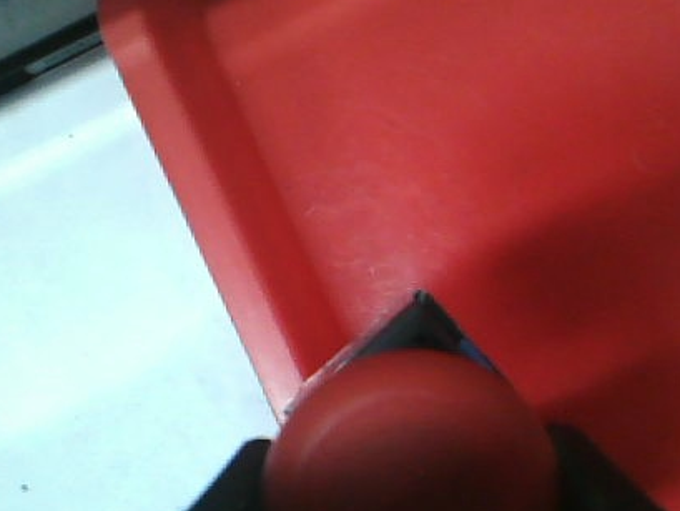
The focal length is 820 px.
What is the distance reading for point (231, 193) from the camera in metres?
0.241

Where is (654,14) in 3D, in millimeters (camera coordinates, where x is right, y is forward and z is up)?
(97, 250, 75)

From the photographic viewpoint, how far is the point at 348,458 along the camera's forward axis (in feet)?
0.310

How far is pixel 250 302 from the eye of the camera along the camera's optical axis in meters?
0.234

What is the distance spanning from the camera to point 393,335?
156mm

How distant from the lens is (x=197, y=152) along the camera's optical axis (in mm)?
239

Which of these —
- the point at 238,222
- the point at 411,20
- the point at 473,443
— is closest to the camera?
the point at 473,443

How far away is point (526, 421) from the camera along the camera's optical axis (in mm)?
98

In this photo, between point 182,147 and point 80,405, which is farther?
point 80,405

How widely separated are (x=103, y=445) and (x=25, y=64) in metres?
0.127

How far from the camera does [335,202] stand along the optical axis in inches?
10.28

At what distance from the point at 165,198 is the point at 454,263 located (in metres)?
0.096

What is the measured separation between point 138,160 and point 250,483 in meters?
0.193

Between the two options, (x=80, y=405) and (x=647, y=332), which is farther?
(x=80, y=405)

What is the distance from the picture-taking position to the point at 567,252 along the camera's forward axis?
0.250 meters

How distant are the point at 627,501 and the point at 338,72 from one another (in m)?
0.198

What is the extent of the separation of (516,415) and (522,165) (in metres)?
0.168

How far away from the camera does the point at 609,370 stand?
24.6 centimetres

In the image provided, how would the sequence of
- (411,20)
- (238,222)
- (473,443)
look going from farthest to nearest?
(411,20) > (238,222) > (473,443)

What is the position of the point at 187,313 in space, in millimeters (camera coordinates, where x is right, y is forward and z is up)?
(-49, 270, -19)

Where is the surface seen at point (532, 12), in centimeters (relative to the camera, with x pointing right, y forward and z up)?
(6.1, 25.6, 7.6)

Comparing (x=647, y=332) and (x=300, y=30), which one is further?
(x=300, y=30)

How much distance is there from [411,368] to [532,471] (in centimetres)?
1.9
